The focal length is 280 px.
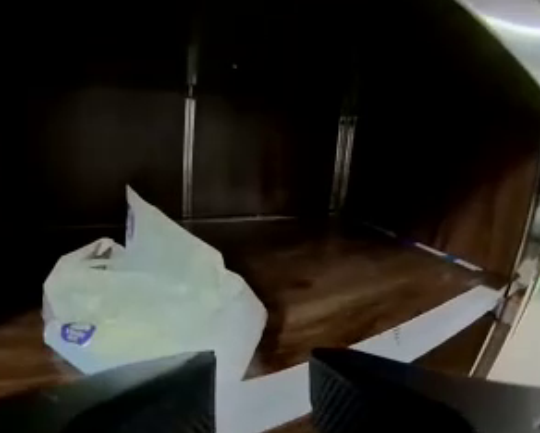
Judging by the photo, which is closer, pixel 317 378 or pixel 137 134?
pixel 317 378

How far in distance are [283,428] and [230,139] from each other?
0.435m

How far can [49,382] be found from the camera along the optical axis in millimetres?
128

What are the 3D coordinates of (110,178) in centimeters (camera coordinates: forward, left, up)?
(40.3, 25.6, 6.2)

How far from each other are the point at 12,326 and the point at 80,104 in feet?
1.108

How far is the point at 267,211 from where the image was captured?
55.1 cm

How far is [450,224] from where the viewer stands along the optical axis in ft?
1.362

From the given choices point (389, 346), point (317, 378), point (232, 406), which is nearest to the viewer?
point (317, 378)

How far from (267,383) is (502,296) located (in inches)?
13.15

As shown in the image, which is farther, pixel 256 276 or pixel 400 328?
pixel 256 276

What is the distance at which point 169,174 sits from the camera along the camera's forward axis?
446 millimetres

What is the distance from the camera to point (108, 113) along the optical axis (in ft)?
1.242

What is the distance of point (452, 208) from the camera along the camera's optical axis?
411mm

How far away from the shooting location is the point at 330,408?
0.085 metres

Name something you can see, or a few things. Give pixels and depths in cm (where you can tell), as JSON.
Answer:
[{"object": "crumpled white plastic bag", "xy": [150, 293]}, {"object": "brown wooden shelf", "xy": [381, 276], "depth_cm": 32.7}]

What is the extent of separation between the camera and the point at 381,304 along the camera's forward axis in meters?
0.266

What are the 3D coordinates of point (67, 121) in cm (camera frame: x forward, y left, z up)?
(35.2, 30.9, 14.8)

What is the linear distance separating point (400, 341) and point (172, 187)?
1.301 ft
